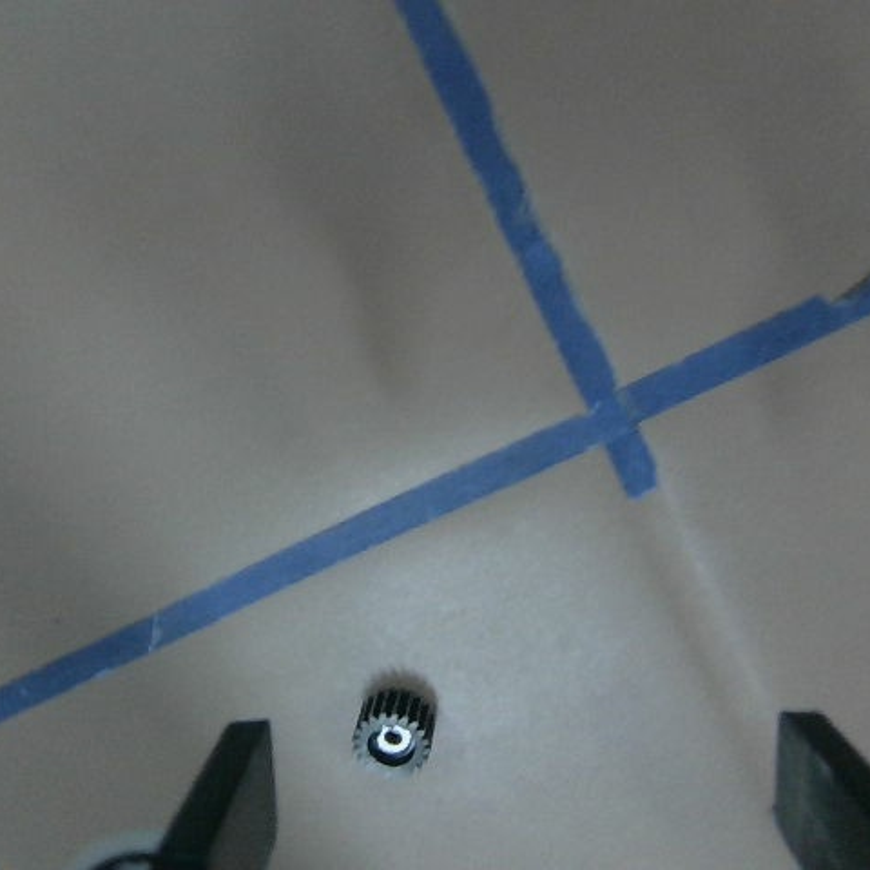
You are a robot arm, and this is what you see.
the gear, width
approximately 21 millimetres

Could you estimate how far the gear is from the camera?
approximately 233 millimetres

